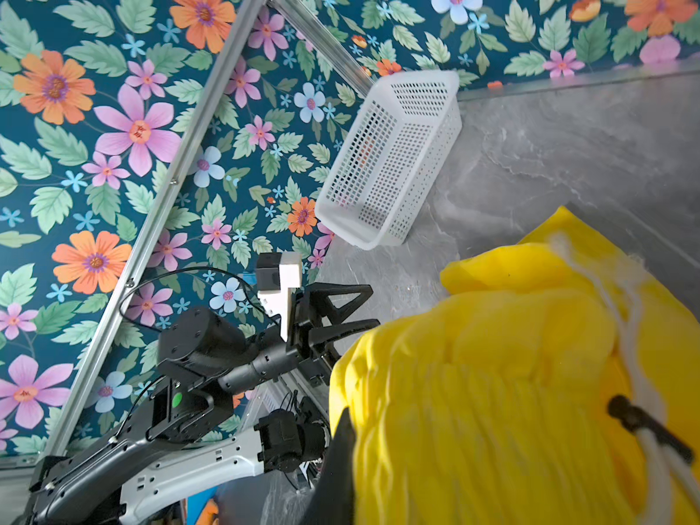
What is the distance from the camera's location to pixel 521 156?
489 millimetres

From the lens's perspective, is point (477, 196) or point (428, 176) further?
point (428, 176)

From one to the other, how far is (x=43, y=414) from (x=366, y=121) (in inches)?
35.05

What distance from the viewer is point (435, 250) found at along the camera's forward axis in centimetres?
56.8

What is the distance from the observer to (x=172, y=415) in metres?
0.36

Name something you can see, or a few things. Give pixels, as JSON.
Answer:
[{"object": "waistband", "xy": [495, 386]}]

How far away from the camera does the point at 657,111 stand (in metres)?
0.36

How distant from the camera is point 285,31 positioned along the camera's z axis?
0.68 meters

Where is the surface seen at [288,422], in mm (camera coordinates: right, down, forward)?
(-113, 280, 565)

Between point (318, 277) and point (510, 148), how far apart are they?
541mm

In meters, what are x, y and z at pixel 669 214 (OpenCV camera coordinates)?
(0.391, -0.056, 0.332)

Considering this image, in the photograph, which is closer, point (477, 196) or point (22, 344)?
point (477, 196)

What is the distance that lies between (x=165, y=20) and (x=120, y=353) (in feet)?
2.10

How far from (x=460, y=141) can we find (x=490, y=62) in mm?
142

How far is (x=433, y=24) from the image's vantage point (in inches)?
20.76

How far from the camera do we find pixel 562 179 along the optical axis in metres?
0.43

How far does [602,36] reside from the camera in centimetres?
40.0

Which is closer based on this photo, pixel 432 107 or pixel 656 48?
pixel 656 48
